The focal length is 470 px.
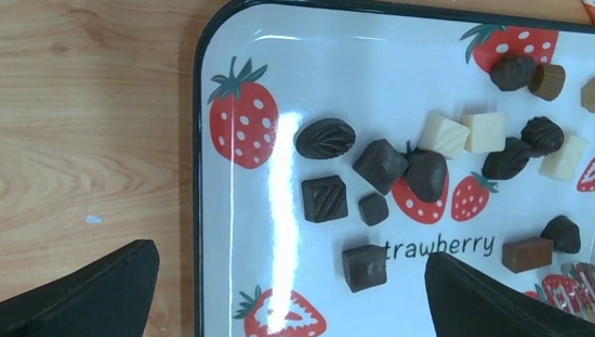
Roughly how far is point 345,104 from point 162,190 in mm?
124

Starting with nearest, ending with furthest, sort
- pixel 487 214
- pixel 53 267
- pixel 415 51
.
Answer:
pixel 53 267 → pixel 415 51 → pixel 487 214

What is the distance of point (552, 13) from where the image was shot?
13.31 inches

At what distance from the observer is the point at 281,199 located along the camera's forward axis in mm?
297

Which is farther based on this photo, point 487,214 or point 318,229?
point 487,214

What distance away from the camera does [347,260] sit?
307 mm

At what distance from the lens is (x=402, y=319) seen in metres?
0.35

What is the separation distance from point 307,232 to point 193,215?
78mm

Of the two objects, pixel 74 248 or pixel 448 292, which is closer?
pixel 448 292

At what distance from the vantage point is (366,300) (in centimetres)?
33.3

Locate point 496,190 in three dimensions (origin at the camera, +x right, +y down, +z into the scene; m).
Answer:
(0.148, 0.017, 0.350)

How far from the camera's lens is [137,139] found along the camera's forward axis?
0.27 m

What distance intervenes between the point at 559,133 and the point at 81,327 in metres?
0.34

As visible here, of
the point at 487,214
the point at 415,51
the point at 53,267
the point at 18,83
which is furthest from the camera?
the point at 487,214

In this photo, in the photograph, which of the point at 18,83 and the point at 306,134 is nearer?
the point at 18,83

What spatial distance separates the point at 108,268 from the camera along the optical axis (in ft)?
0.37

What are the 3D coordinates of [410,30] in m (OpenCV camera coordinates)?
(0.070, -0.085, 0.297)

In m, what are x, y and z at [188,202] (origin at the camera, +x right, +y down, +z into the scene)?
(-0.066, 0.021, 0.283)

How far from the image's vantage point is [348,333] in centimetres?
33.4

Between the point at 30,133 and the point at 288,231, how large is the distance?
0.16 m

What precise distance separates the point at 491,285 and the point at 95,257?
0.23m

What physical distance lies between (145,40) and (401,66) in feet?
0.51

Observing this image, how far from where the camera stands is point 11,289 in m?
0.26
